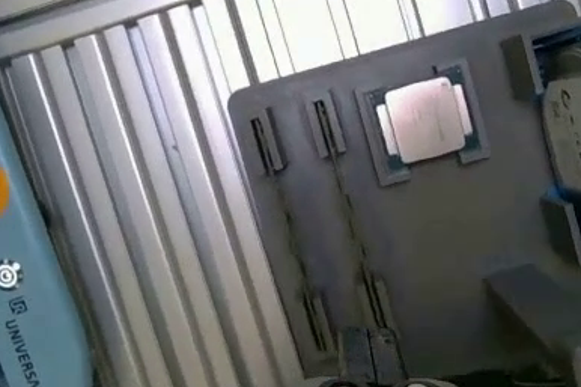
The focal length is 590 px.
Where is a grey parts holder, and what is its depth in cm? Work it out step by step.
Location: (377, 240)
Edges: (266, 251), (552, 178)
Size in the image = √((552 - 266)² + (251 - 178)²) = 295 px
Physical size ≈ 17.3 cm
Distance from the camera = focal length · physical size / size in the image = 590 · 17.3 / 295 = 34.6 cm
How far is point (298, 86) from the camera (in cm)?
34.5
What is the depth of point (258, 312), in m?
0.366
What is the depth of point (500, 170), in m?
0.345
